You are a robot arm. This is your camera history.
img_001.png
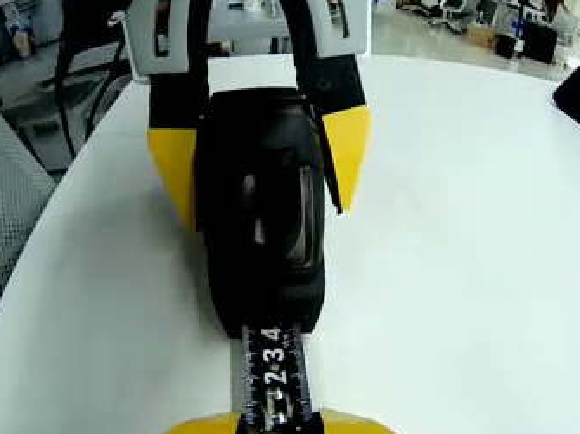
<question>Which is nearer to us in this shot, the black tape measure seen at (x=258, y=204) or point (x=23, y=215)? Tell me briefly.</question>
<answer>the black tape measure seen at (x=258, y=204)</answer>
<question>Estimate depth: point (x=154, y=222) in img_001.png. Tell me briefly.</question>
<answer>Roughly 209 millimeters.</answer>
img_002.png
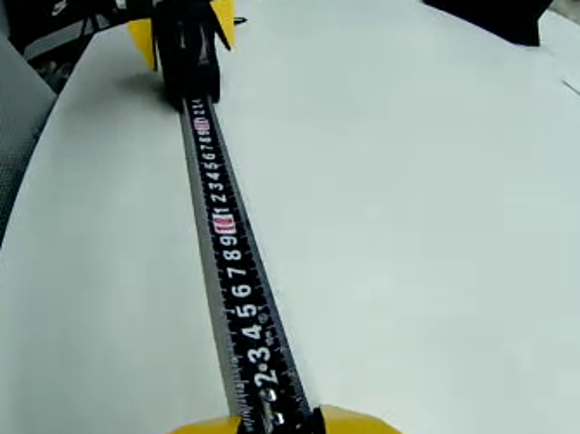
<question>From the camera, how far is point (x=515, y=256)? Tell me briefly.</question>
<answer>Approximately 172 millimeters.</answer>
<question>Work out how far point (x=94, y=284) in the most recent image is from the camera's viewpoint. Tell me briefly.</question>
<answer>Roughly 167 millimeters.</answer>
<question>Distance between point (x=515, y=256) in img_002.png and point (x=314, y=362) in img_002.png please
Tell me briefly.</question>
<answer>~123 millimeters</answer>
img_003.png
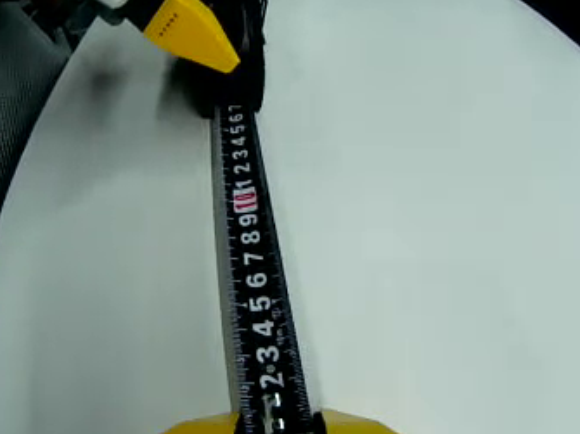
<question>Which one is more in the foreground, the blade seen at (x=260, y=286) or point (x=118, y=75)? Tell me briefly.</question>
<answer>The blade seen at (x=260, y=286) is closest.</answer>
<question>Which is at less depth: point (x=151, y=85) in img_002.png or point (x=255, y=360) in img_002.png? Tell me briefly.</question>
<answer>Point (x=255, y=360) in img_002.png sits closer.</answer>
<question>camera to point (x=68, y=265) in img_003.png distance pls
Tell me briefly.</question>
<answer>158 millimeters or so.</answer>
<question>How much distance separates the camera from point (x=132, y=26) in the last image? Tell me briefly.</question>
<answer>Somewhere near 306 millimeters.</answer>
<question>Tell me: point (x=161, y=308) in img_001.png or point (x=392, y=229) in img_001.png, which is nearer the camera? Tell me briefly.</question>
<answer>Point (x=161, y=308) in img_001.png is closer to the camera.</answer>
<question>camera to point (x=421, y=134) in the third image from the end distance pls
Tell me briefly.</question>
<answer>The camera is 300 millimeters from point (x=421, y=134) in the third image from the end.</answer>
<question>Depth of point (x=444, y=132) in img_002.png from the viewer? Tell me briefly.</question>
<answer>I'd say 252 millimeters.</answer>
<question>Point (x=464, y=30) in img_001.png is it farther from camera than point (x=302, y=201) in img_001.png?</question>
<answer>Yes</answer>
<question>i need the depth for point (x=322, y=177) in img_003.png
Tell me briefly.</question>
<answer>That's 189 millimeters.</answer>
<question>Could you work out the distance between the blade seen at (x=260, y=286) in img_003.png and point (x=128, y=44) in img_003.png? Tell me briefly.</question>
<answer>roughly 271 millimeters</answer>
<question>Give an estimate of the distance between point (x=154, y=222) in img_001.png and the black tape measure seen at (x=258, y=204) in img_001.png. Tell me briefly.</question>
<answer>approx 113 millimeters</answer>
